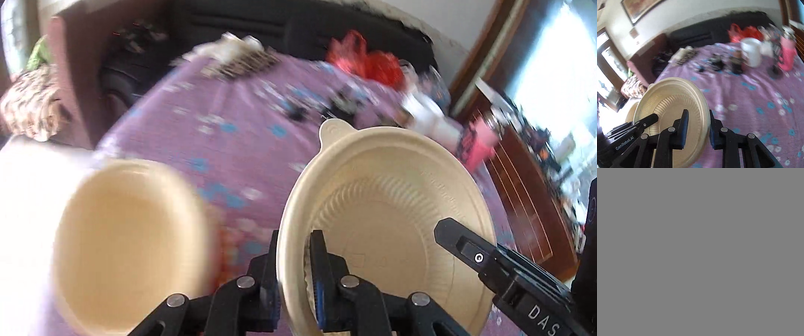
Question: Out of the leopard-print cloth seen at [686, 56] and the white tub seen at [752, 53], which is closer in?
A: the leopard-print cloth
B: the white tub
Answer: B

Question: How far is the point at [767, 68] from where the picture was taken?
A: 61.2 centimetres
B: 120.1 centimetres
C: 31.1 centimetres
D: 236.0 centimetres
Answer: C

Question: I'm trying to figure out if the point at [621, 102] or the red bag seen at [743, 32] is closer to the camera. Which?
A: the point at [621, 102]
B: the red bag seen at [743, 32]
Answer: B

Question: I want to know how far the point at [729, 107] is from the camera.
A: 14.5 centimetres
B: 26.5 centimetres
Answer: B

